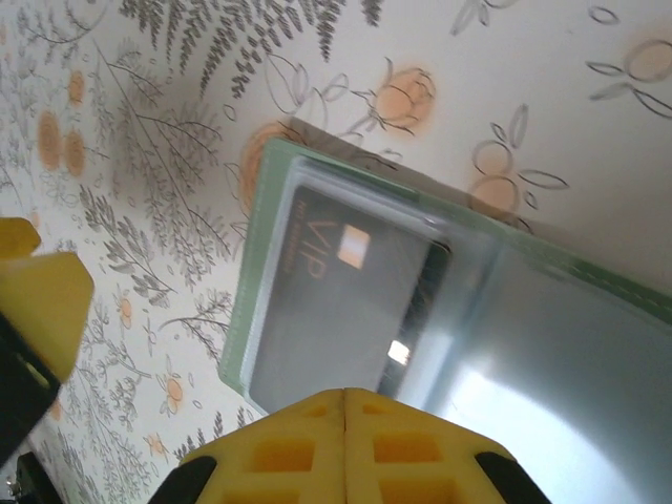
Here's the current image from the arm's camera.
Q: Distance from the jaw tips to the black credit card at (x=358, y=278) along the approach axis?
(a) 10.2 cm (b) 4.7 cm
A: (b) 4.7 cm
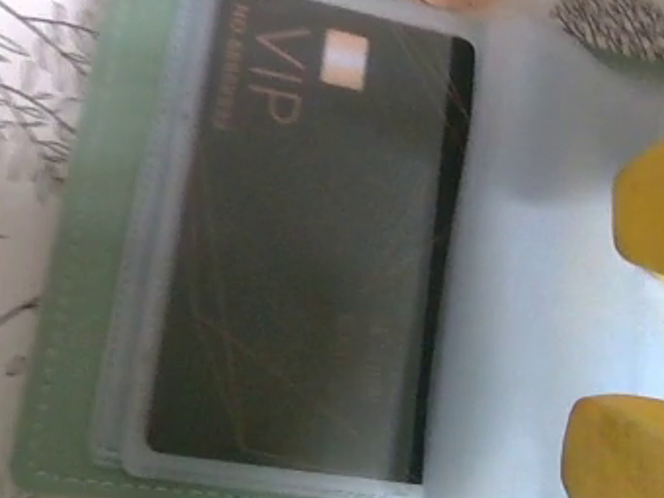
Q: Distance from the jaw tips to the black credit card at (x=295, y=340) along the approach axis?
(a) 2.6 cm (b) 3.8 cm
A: (b) 3.8 cm
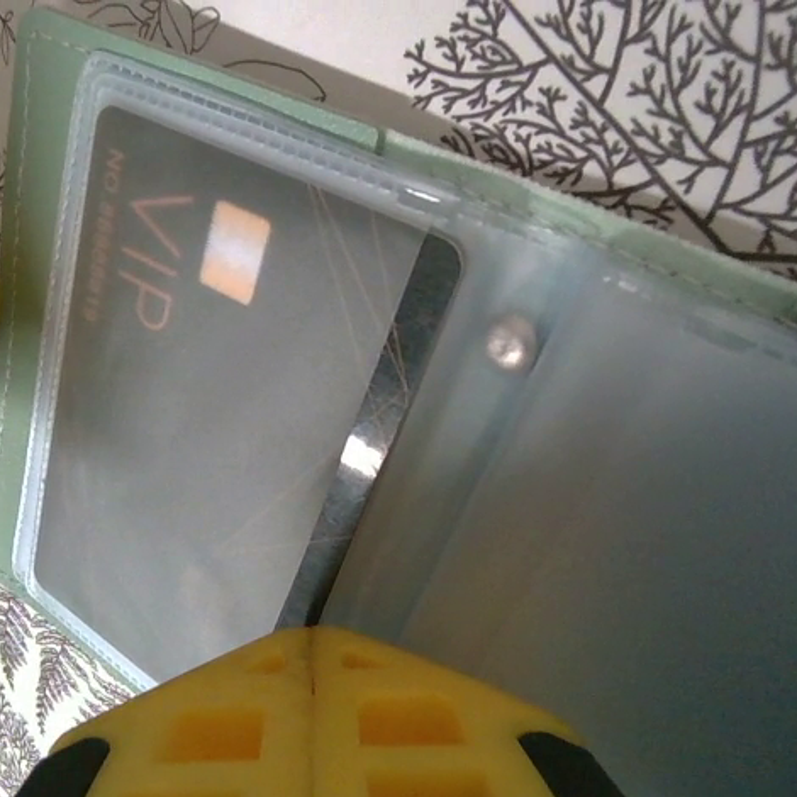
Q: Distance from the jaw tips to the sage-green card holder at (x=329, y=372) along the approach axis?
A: 0.7 cm
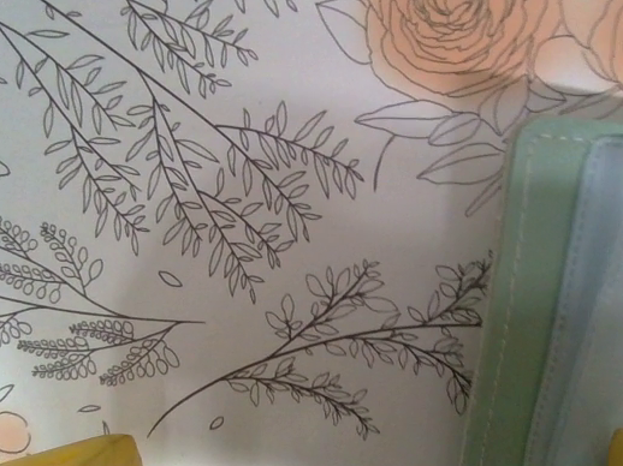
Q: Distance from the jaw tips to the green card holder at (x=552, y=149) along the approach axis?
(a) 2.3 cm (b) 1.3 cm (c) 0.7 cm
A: (a) 2.3 cm
